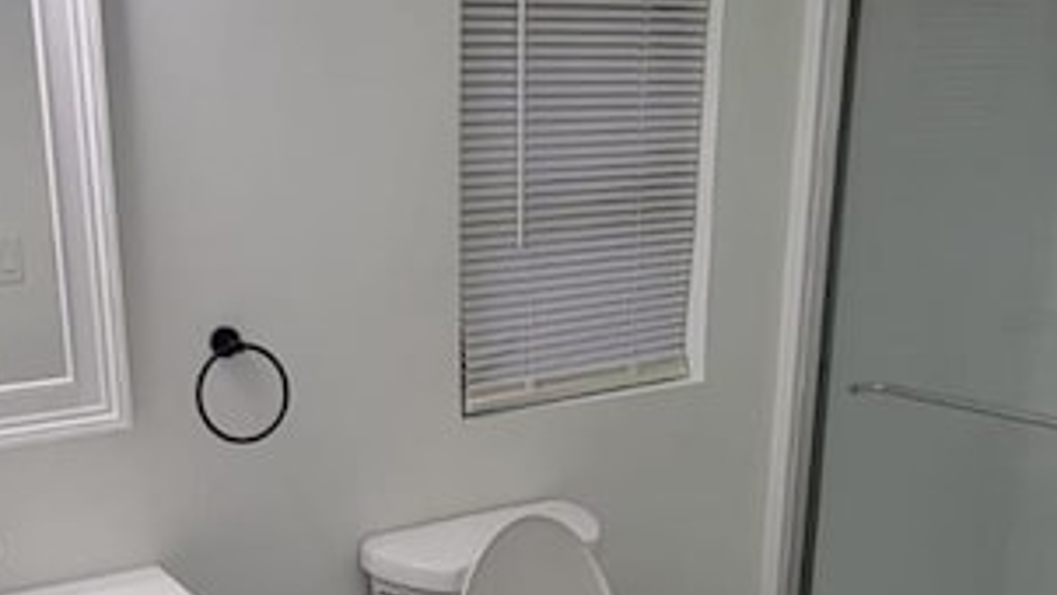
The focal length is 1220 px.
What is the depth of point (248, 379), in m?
1.968
